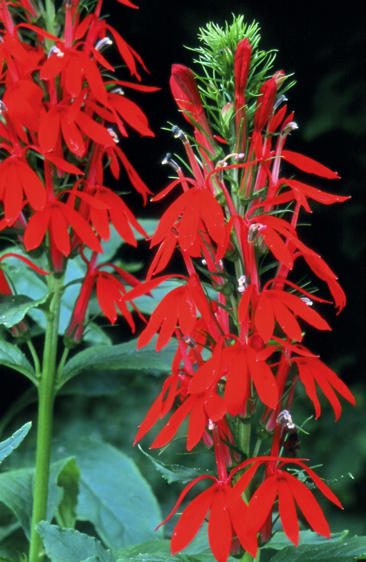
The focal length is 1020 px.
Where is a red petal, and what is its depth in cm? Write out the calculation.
Position in the image: (191, 520)
Edges: (172, 553), (214, 484)
Apparent size = √((214 - 172)² + (553 - 484)²) = 81 px
True size ≈ 3.0 cm
Depth = focal length × true size / apparent size = 1020 × 3.0 / 81 = 37.8 cm
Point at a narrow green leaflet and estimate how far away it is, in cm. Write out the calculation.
Position in the image: (121, 359)
Edges: (65, 365), (173, 355)
Apparent size = √((173 - 65)² + (365 - 355)²) = 108 px
True size ≈ 5.6 cm
Depth = focal length × true size / apparent size = 1020 × 5.6 / 108 = 52.9 cm
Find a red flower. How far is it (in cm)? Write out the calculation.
Position in the image: (285, 498)
Edges: (232, 474), (341, 506)
Apparent size = √((341 - 232)² + (506 - 474)²) = 114 px
True size ≈ 4.1 cm
Depth = focal length × true size / apparent size = 1020 × 4.1 / 114 = 36.7 cm
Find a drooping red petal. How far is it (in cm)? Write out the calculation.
Position in the image: (288, 511)
Edges: (281, 477), (295, 545)
Apparent size = √((295 - 281)² + (545 - 477)²) = 69 px
True size ≈ 2.5 cm
Depth = focal length × true size / apparent size = 1020 × 2.5 / 69 = 37.0 cm
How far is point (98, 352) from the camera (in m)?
0.531
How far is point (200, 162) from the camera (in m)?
0.418
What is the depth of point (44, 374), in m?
0.509
